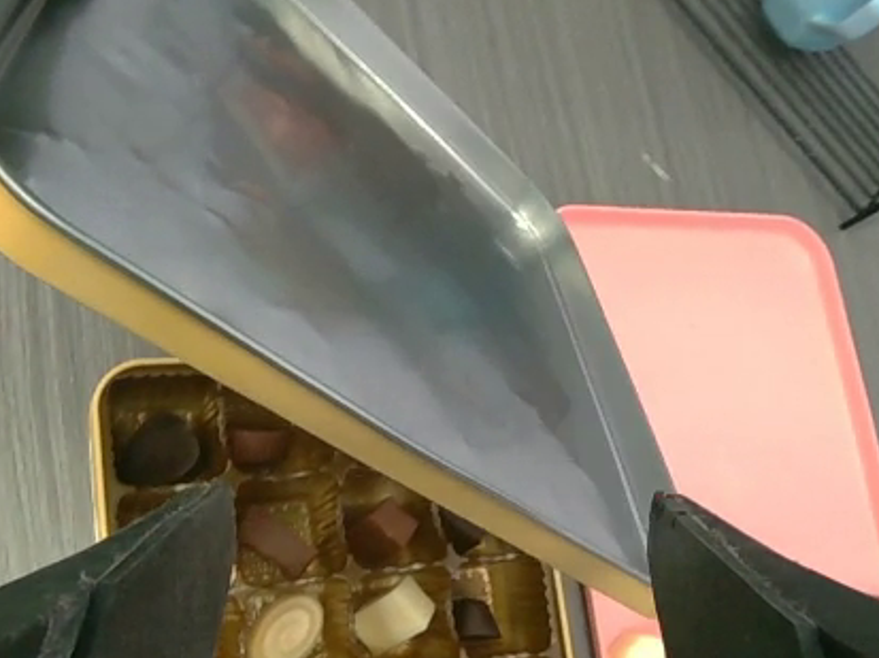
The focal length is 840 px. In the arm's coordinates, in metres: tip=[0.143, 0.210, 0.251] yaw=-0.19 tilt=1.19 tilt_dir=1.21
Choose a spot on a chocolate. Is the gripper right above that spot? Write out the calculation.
Chocolate: pixel (160, 452)
Going straight down, the gripper lands at: (236, 592)
Error right in the image: about -0.038 m
Error up in the image: about 0.052 m
Image right, in the arm's axes = (cos(yaw), sin(yaw)) = (cos(-0.19), sin(-0.19)) = (0.982, -0.189)
Image up, in the arm's axes = (-sin(yaw), cos(yaw)) = (0.189, 0.982)
Move = error right * image right + error up * image up = -0.038 * (0.982, -0.189) + 0.052 * (0.189, 0.982) = (-0.027, 0.058) m
New position = tip + move = (0.143, 0.210) + (-0.027, 0.058) = (0.116, 0.268) m
Length of the move = sqrt((-0.027)^2 + 0.058^2) = 0.064 m
Lined up (within 0.02 m)? 0.064 >= 0.02, so no
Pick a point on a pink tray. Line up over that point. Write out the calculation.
Pink tray: pixel (722, 303)
Going straight down, the gripper lands at: (236, 592)
Error right in the image: about 0.272 m
Error up in the image: about 0.176 m
Image right, in the arm's axes = (cos(yaw), sin(yaw)) = (cos(-0.19), sin(-0.19)) = (0.982, -0.189)
Image up, in the arm's axes = (-sin(yaw), cos(yaw)) = (0.189, 0.982)
Move = error right * image right + error up * image up = 0.272 * (0.982, -0.189) + 0.176 * (0.189, 0.982) = (0.300, 0.121) m
New position = tip + move = (0.143, 0.210) + (0.300, 0.121) = (0.443, 0.331) m
Length of the move = sqrt(0.300^2 + 0.121^2) = 0.323 m
Already lined up (within 0.02 m)? 0.323 >= 0.02, so no
